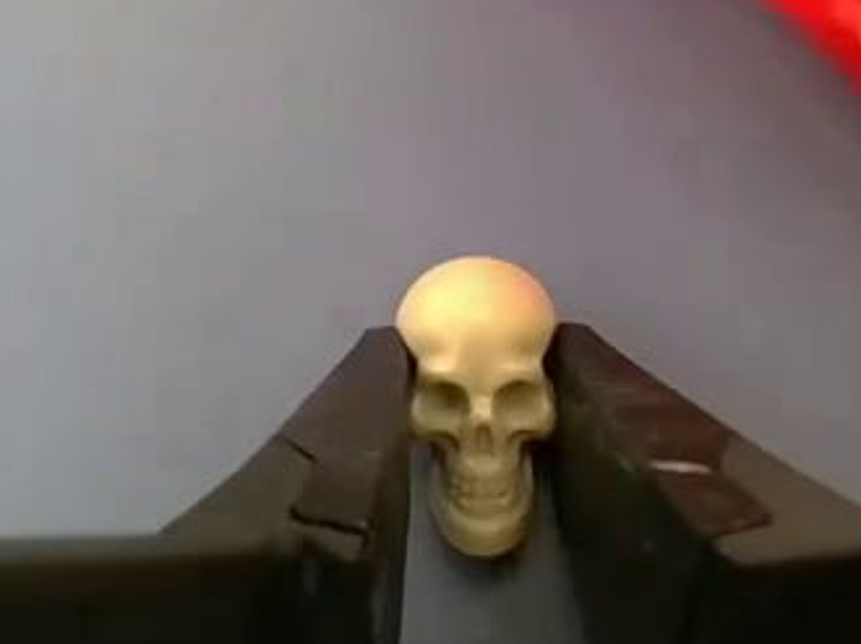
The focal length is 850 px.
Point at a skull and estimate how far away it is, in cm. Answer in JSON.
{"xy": [473, 319], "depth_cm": 9.8}
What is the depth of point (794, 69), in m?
0.138
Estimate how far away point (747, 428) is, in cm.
10.9
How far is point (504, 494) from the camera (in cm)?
10.0
